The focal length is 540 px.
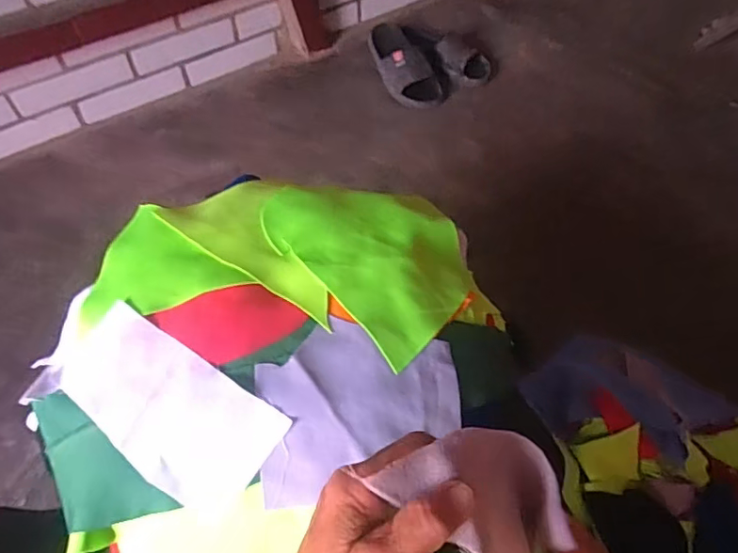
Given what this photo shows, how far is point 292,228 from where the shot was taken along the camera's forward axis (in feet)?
1.456

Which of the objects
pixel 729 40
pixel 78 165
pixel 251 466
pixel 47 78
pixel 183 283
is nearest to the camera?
pixel 251 466

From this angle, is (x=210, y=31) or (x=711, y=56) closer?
(x=210, y=31)

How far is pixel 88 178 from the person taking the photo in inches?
45.16

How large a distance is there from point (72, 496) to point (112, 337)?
11.1 centimetres

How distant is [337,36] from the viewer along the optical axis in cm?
135.4

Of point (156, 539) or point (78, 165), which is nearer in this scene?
point (156, 539)

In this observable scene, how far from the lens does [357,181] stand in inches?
45.89

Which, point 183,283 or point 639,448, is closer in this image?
point 183,283

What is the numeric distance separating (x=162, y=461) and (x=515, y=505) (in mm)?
223

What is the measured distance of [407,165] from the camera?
45.52 inches

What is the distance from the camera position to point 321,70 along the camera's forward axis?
1319 millimetres

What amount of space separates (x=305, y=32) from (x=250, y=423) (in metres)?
1.161

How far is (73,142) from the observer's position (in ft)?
3.658

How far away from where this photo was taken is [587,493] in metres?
0.775

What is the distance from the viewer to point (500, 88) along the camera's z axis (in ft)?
4.198

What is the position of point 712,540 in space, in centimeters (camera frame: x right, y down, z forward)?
(46.5, 35.8, 73.1)

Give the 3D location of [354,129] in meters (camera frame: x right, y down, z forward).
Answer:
(-0.033, -0.332, 1.217)

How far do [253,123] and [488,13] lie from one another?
780mm

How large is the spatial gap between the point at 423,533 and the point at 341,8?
1.364 meters

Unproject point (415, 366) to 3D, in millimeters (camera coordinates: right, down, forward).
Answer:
(33, 64, 385)

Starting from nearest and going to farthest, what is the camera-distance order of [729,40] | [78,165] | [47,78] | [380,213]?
[380,213], [47,78], [78,165], [729,40]

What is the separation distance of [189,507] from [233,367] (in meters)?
0.093
